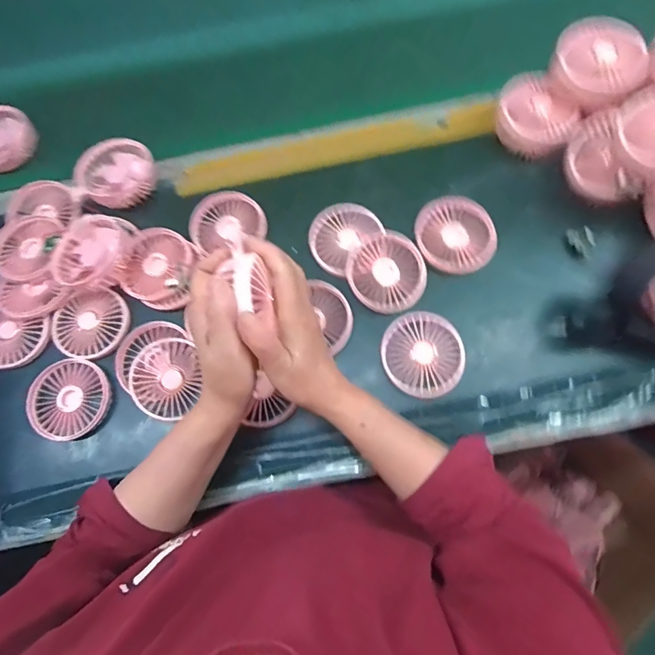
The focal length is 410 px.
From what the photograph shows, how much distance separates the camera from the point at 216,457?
38.0 centimetres

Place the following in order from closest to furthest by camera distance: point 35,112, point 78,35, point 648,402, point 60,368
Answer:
point 648,402 → point 60,368 → point 35,112 → point 78,35

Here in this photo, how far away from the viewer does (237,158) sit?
53.1cm

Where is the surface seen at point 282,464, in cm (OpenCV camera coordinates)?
(-4.8, 14.7, 44.0)

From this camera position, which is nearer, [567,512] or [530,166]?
[530,166]

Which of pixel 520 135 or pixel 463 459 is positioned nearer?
pixel 463 459

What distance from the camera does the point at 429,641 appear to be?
0.209 meters

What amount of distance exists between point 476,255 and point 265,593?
0.393 meters

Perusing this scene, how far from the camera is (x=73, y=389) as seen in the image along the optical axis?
0.464 m

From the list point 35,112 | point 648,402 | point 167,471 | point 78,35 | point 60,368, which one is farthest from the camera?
point 78,35

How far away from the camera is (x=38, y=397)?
46.4 centimetres

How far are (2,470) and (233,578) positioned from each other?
0.349m

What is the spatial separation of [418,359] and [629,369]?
0.732 feet

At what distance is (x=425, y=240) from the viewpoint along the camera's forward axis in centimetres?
48.7

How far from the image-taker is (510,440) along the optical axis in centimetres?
43.1

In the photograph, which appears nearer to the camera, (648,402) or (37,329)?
(648,402)

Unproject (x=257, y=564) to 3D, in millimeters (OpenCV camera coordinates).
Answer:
(-48, 162, 282)

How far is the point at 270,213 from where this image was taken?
0.548 meters

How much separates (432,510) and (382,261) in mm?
262

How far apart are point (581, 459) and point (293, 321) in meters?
1.000

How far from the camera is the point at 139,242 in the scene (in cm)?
49.5

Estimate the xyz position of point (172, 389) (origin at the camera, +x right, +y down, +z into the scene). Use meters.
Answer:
(-0.168, 0.067, 0.445)

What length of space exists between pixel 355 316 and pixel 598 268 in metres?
0.279
